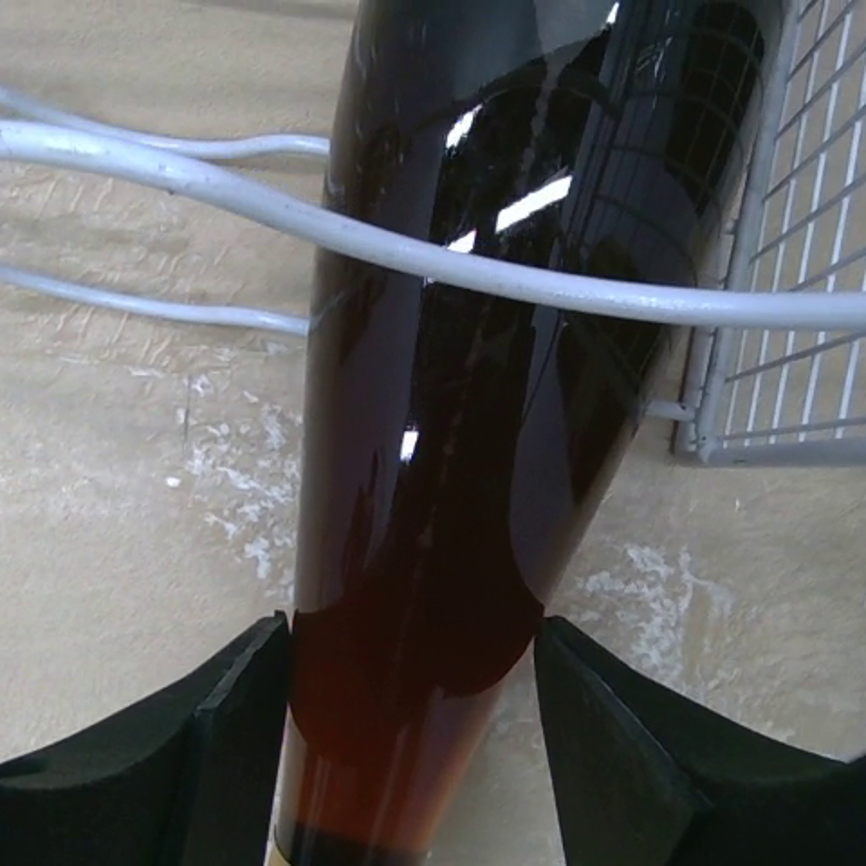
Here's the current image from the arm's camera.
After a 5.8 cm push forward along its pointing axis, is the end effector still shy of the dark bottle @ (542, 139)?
No.

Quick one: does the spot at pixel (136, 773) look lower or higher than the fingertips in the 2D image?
The spot at pixel (136, 773) is lower in the 2D image.

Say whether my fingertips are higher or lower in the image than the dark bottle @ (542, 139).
The fingertips are lower in the image.

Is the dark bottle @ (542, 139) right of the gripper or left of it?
That's right.

